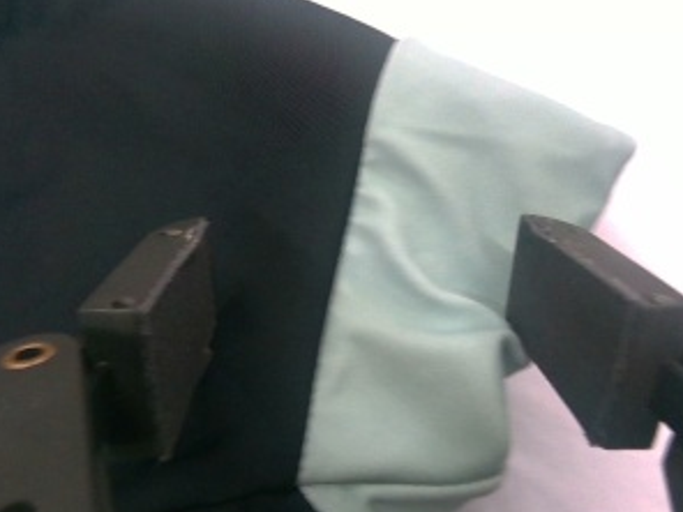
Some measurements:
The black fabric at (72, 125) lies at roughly eighteen centimetres from the camera.
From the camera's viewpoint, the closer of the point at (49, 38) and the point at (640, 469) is the point at (640, 469).
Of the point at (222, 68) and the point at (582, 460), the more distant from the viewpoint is the point at (222, 68).
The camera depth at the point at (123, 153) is seventeen centimetres.
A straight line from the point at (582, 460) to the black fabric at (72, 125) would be nineteen centimetres long.
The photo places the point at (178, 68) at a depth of seventeen centimetres.
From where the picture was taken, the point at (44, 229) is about sixteen centimetres away.
